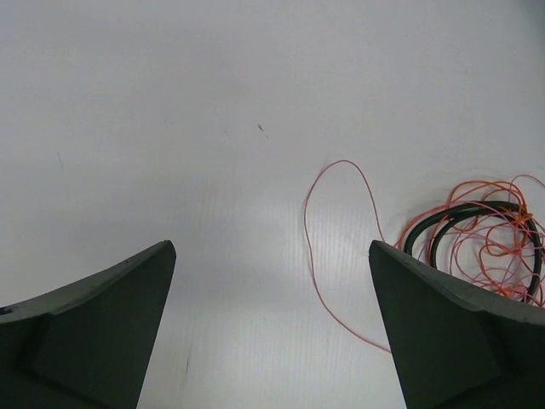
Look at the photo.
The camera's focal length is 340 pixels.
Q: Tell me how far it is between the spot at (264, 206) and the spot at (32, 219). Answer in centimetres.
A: Around 21 centimetres, point to point.
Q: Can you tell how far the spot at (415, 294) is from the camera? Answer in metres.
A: It's about 0.10 metres away.
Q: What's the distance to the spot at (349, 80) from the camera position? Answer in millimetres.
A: 333 millimetres.
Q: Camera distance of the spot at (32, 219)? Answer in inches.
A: 12 inches or so.
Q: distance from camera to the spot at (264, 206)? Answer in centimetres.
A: The camera is 32 centimetres from the spot at (264, 206).
